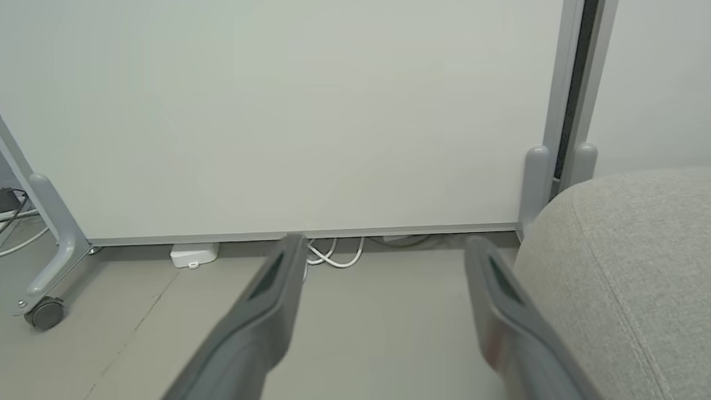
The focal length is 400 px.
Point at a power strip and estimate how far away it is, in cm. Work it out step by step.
Position in the image: (193, 253)
Endpoints: (170, 257), (217, 255)
Size in the image = √((217 - 170)² + (257 - 255)²) = 47 px
Actual size ≈ 9.7 cm
Distance from the camera = focal length × actual size / size in the image = 400 × 9.7 / 47 = 82.6 cm
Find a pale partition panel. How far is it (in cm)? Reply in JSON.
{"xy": [260, 81], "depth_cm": 64.6}
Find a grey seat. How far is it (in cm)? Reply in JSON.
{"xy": [688, 279], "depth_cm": 27.1}
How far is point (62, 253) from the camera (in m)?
0.819
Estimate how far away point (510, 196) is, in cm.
75.8
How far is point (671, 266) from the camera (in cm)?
28.5
